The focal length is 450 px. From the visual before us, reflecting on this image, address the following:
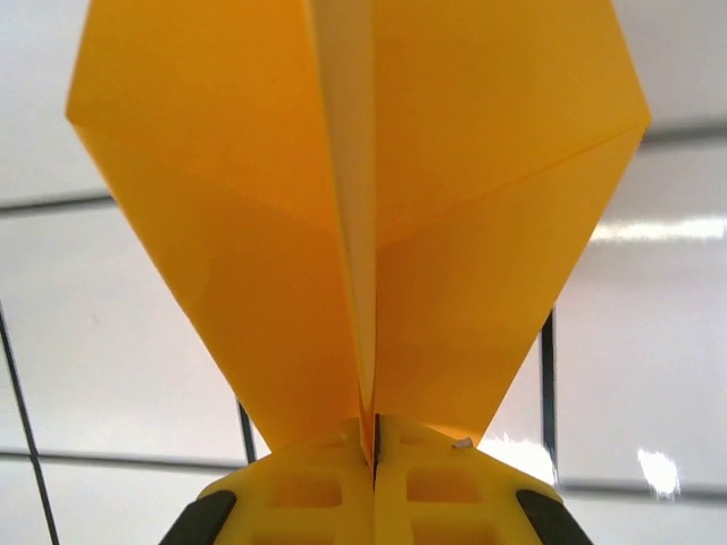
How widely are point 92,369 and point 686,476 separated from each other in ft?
0.654

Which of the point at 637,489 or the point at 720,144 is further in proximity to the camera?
the point at 637,489

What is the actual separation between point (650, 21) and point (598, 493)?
0.424 ft

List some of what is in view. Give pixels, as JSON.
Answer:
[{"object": "paper plane", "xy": [341, 227]}]

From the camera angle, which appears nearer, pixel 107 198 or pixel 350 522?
pixel 350 522

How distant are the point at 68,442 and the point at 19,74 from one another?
0.451ft

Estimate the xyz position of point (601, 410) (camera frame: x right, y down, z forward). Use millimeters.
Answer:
(69, 38, 128)

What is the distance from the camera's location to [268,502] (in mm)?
63

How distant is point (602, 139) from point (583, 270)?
0.114ft

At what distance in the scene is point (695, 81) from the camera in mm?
107

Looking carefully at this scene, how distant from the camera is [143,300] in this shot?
15.6 centimetres

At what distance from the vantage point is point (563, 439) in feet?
0.434

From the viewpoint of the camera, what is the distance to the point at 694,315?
0.386ft

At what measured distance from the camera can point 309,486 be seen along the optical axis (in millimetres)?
72

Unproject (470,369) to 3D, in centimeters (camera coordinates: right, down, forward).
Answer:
(2.7, 2.3, 11.2)

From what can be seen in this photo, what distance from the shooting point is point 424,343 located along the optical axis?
10.9 centimetres

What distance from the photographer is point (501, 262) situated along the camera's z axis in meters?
0.107

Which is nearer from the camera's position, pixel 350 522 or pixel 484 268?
pixel 350 522
